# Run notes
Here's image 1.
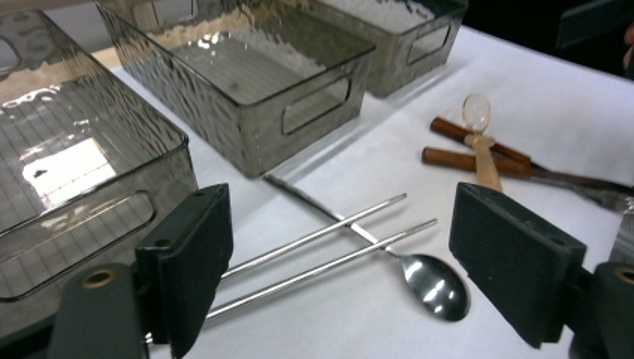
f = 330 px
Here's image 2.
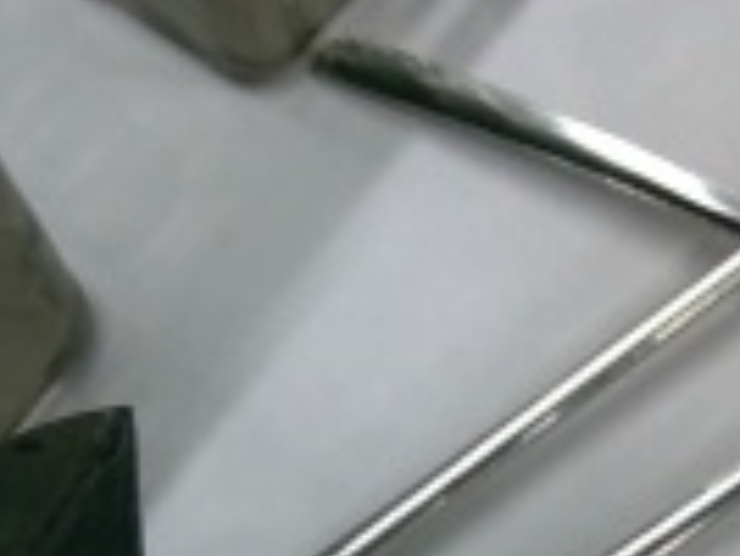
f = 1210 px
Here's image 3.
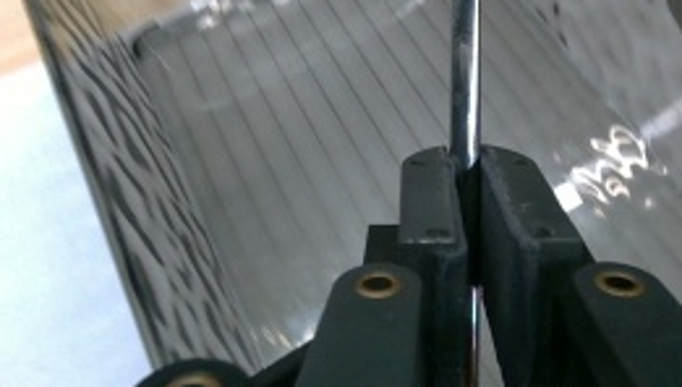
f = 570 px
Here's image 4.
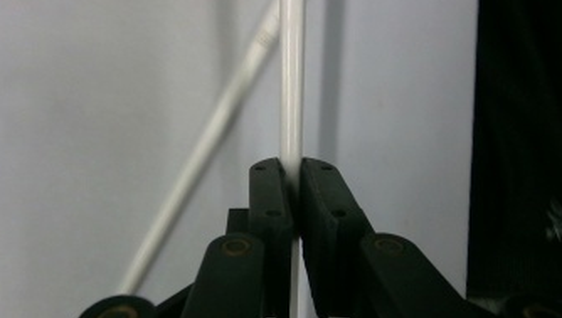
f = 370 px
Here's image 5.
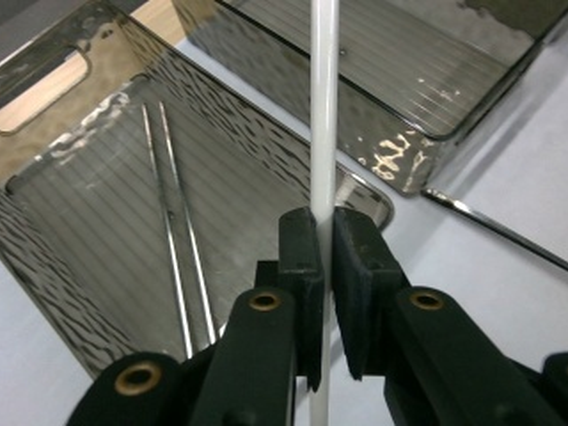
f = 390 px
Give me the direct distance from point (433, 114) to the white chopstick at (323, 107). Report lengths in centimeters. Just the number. 23.8
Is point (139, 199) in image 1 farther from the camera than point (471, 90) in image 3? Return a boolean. True
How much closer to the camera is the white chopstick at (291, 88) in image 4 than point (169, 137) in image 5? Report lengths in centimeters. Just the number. 21.9
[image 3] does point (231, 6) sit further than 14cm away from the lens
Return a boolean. True
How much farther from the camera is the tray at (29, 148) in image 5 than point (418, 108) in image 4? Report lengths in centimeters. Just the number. 16.4
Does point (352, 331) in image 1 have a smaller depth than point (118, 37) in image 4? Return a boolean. False
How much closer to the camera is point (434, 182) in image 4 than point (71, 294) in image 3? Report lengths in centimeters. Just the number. 6.0
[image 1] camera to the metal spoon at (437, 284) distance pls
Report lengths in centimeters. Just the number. 21.7
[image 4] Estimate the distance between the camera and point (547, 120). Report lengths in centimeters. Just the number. 19.8
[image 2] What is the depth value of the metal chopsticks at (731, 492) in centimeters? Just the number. 17.5
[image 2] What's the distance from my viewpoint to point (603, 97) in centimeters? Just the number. 20.7
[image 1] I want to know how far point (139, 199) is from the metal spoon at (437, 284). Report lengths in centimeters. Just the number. 23.1
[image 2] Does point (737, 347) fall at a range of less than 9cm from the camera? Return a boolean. False
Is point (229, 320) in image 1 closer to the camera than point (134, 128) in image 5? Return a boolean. True
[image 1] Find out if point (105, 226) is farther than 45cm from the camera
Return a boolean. False
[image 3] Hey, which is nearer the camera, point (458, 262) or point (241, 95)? point (458, 262)
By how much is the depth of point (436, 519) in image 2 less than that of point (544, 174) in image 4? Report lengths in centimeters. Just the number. 3.3
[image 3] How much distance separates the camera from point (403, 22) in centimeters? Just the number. 22.4
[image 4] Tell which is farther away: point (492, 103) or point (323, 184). point (492, 103)
